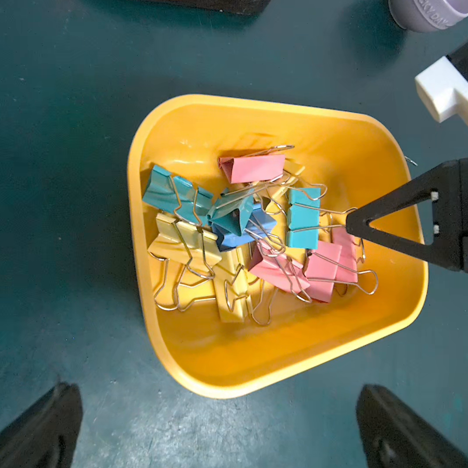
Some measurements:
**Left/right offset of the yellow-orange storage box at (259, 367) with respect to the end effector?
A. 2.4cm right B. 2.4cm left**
A

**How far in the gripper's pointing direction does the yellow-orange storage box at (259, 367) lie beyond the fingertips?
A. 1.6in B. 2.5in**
B

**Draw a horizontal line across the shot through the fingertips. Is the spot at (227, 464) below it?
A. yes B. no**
A

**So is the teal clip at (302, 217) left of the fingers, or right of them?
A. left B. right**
B

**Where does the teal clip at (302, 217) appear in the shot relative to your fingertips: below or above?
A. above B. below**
A

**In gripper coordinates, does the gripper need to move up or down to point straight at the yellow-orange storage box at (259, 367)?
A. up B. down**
B

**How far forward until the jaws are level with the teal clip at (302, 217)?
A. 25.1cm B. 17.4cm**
B

